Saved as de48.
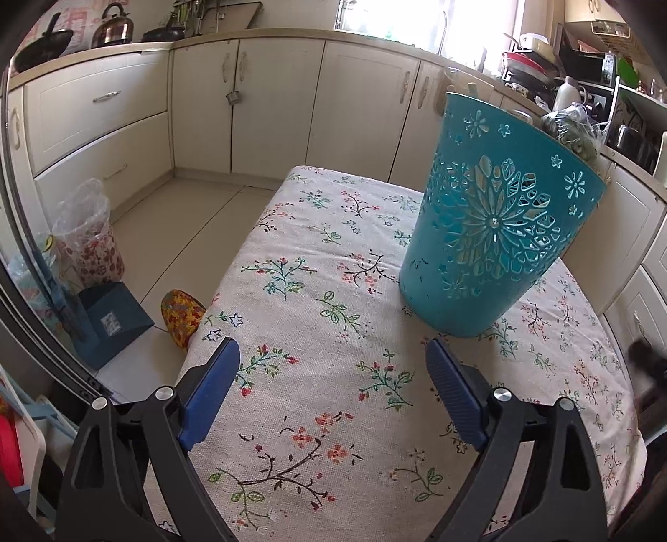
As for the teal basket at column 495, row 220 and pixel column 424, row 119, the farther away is pixel column 424, row 119.
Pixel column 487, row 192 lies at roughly 12 cm from the camera.
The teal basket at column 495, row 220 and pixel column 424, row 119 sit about 98 cm from each other.
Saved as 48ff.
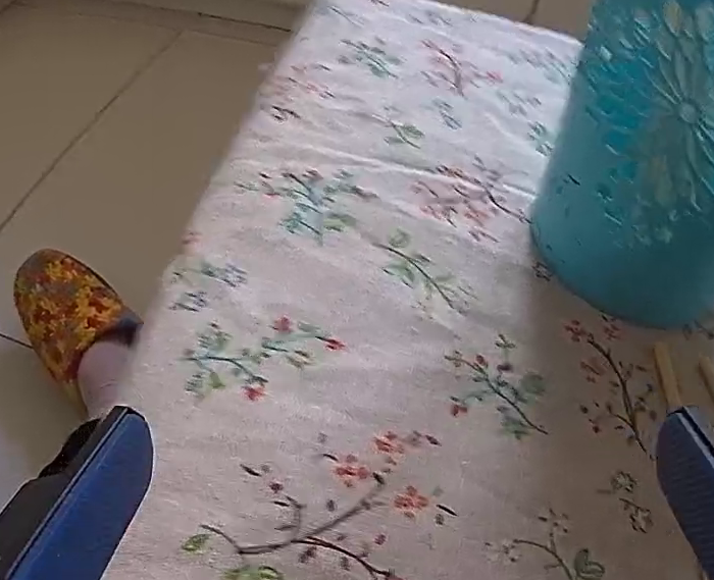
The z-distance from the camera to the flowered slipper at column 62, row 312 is 57 cm.
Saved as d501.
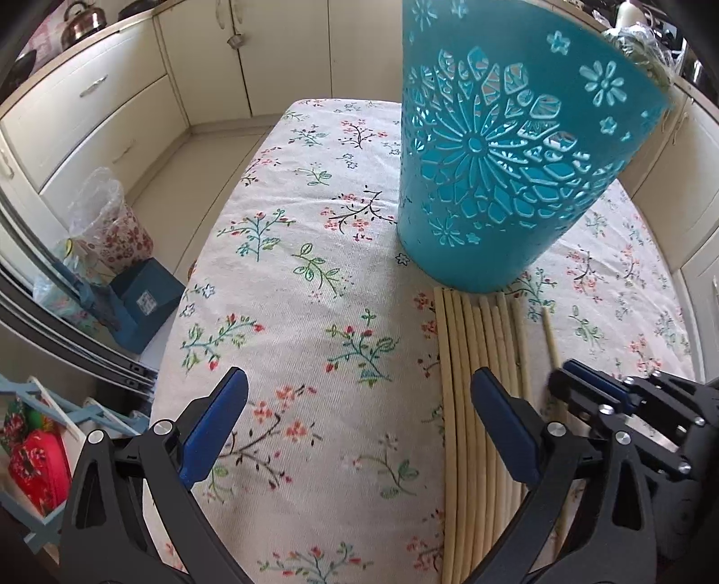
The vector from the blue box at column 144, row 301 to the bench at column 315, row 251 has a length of 74 cm.
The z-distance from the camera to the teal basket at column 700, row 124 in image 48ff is 18 cm.
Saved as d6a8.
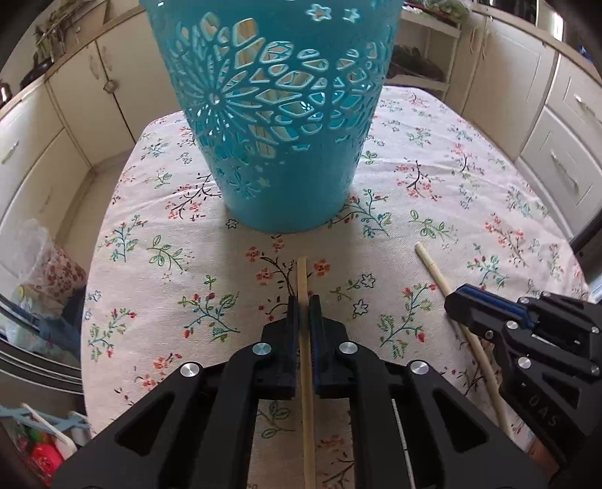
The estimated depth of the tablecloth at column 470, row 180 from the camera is 19 cm.
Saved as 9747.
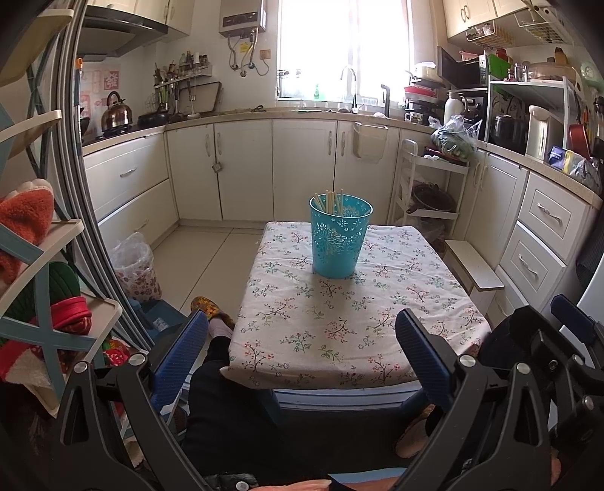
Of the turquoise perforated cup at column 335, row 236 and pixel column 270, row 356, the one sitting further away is the turquoise perforated cup at column 335, row 236.
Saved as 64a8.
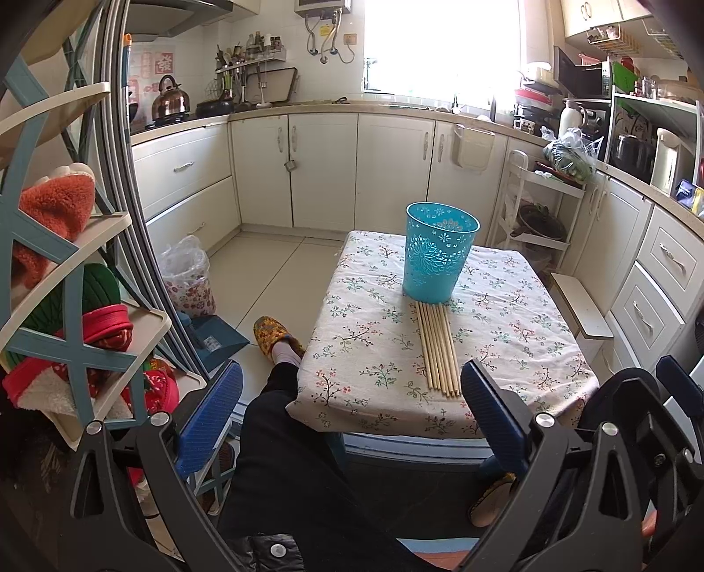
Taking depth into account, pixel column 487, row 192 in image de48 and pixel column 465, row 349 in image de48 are 12 cm apart.
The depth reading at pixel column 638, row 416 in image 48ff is 22 cm.
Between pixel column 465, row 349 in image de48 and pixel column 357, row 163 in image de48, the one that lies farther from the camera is pixel column 357, row 163 in image de48.
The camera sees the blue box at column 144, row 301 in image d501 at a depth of 63 cm.
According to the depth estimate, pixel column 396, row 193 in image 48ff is 28 cm from the camera.
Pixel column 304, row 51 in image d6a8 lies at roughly 6 cm from the camera.
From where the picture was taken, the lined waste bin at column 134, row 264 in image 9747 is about 81 cm away.
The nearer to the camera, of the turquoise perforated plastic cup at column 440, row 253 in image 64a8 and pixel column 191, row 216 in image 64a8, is the turquoise perforated plastic cup at column 440, row 253 in image 64a8.
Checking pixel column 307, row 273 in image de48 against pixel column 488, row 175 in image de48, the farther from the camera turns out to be pixel column 307, row 273 in image de48.
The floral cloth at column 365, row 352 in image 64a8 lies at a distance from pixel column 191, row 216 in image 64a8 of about 122 cm.
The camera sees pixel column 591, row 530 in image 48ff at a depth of 19 cm.
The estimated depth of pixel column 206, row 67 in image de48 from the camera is 77 cm.
